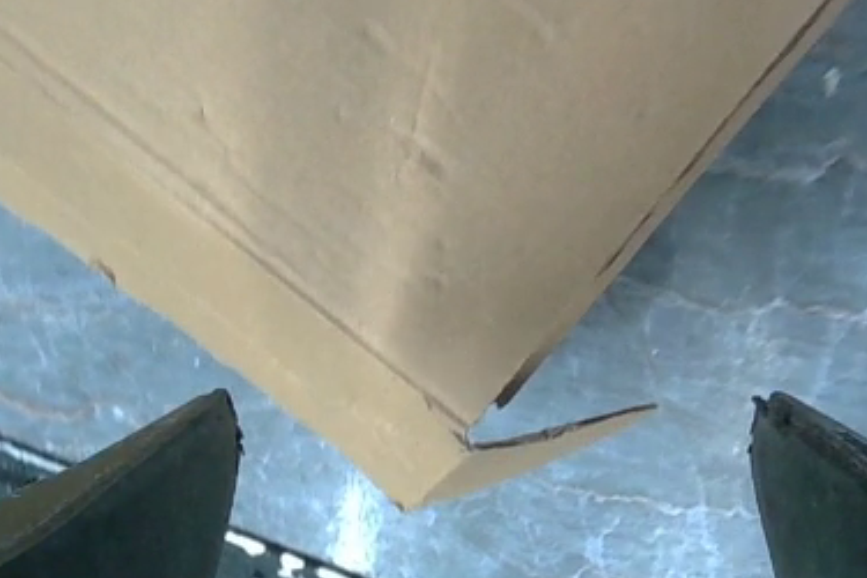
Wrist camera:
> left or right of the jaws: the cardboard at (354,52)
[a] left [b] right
a
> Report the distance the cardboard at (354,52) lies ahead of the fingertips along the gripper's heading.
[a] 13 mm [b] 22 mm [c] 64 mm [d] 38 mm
c
